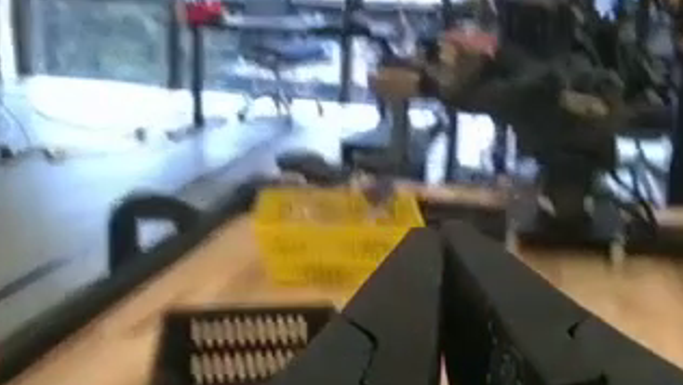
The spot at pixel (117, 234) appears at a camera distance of 74.2 centimetres.
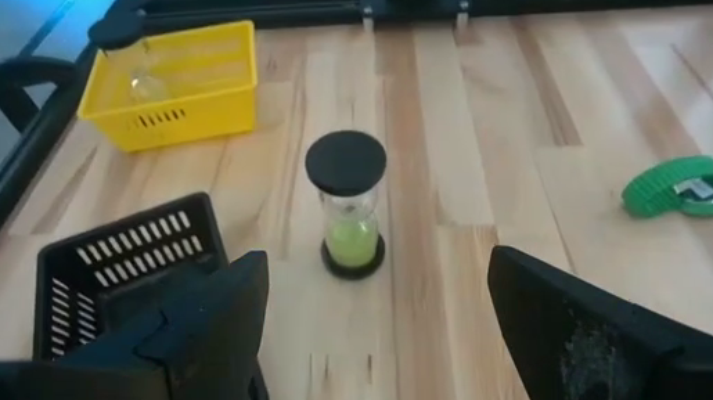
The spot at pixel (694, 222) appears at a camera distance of 32.8 centimetres.
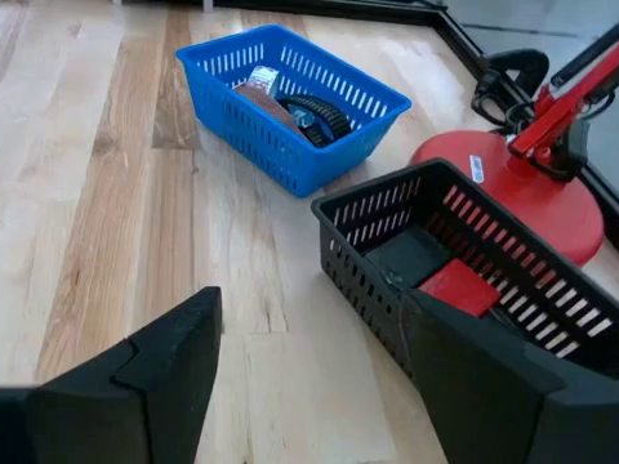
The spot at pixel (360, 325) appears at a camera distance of 25.3 centimetres.
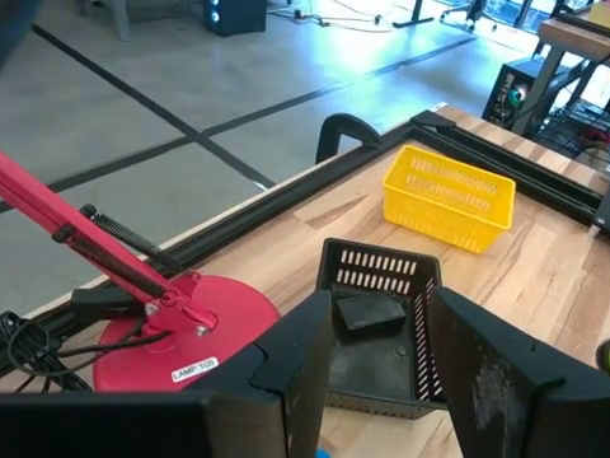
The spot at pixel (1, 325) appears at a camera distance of 31.9 centimetres.
